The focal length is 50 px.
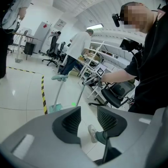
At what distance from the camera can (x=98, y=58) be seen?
214.6 centimetres

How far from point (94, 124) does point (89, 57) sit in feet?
8.016

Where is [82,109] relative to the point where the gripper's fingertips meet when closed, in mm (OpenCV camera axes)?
(-47, 483, 889)

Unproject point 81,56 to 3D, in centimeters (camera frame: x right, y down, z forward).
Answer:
(-10.9, -124.9, 204.4)

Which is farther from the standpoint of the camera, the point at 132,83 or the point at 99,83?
the point at 132,83

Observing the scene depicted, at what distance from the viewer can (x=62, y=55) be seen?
241.5 centimetres

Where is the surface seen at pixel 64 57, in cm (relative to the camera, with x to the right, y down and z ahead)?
(-113.2, -149.4, 252.5)

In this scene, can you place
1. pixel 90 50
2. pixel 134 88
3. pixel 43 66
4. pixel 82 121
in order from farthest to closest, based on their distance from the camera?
pixel 90 50
pixel 43 66
pixel 134 88
pixel 82 121

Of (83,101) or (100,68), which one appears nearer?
(100,68)

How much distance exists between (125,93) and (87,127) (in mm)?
1122

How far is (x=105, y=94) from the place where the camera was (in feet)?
2.935

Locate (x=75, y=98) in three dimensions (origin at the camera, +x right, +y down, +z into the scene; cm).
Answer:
(-19.7, 34.8, 113.0)

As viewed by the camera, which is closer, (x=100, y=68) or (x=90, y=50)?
(x=100, y=68)

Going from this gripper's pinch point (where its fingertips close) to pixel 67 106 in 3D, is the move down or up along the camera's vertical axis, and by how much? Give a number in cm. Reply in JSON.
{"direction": "down", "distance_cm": 35.6}

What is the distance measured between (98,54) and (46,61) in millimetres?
2251

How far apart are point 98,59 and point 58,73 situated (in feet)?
5.941

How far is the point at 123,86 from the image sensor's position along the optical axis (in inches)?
41.68

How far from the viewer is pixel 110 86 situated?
1305mm

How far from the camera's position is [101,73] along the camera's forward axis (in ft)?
1.175

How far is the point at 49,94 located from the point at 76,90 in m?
0.732

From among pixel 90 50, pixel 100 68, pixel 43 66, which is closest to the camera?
pixel 100 68

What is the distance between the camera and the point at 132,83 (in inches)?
35.76

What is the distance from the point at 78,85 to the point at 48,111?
1.227m

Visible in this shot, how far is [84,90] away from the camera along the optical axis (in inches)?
64.83

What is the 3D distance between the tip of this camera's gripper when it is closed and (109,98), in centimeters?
90.3

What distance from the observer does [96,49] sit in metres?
1.894

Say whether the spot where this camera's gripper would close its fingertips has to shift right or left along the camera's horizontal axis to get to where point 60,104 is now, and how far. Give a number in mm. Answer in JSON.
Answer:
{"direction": "left", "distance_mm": 421}
